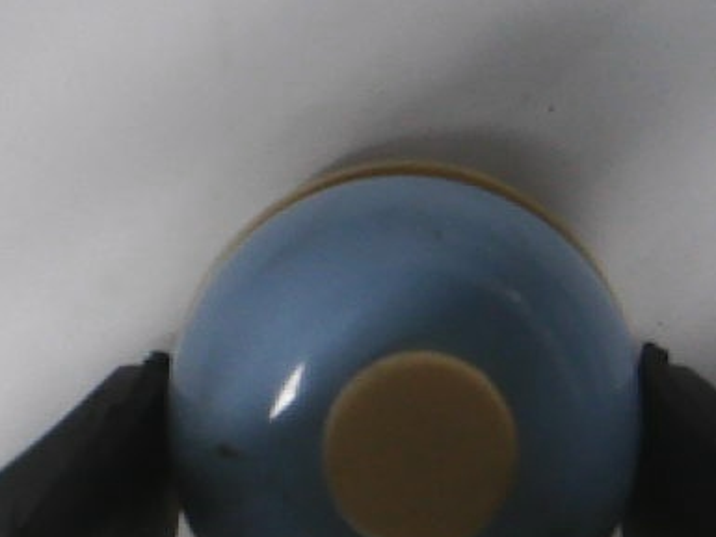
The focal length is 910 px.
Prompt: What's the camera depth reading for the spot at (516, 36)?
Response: 14.0cm.

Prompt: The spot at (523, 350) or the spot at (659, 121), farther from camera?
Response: The spot at (659, 121).

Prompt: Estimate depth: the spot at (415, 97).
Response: 14.1cm.

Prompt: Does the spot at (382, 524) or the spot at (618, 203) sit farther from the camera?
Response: The spot at (618, 203).

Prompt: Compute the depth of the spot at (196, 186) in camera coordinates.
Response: 14.2cm.

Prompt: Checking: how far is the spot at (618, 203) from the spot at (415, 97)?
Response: 3.6cm.

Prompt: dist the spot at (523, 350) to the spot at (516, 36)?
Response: 6.3cm.

